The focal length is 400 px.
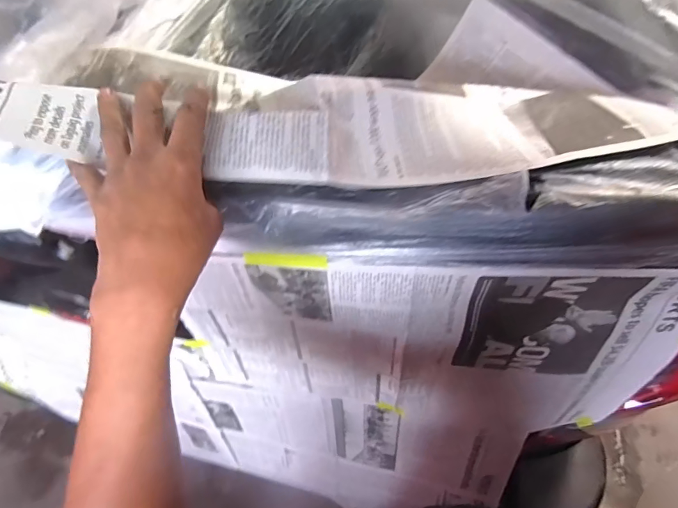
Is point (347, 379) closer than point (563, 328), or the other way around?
point (563, 328)

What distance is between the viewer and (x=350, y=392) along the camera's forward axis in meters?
0.584

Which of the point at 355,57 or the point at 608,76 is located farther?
the point at 355,57

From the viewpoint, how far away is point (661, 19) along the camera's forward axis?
0.383 m

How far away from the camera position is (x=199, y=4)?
0.556 metres

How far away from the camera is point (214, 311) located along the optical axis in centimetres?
48.9

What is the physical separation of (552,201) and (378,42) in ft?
1.283

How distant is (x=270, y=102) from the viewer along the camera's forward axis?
1.211ft

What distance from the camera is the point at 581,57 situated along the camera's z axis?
0.428 m

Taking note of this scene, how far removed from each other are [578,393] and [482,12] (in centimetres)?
47.2

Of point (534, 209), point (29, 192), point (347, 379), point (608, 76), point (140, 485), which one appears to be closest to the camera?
point (140, 485)

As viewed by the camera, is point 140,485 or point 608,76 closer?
point 140,485

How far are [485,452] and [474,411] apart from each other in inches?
4.28

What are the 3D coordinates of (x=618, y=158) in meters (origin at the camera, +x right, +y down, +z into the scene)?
(0.212, -0.071, 0.325)

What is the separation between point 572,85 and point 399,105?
19.4 centimetres

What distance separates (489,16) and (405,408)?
0.510 m

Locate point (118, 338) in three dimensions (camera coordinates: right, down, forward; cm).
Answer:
(-13.6, 5.2, 23.7)

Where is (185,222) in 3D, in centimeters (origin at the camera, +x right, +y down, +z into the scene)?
(-10.3, -2.0, 26.3)

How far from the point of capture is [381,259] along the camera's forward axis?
36.3cm

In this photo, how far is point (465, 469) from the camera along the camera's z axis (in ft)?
2.127

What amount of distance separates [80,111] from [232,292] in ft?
0.723

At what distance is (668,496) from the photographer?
4.197 feet

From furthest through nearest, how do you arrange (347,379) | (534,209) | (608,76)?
1. (347,379)
2. (608,76)
3. (534,209)
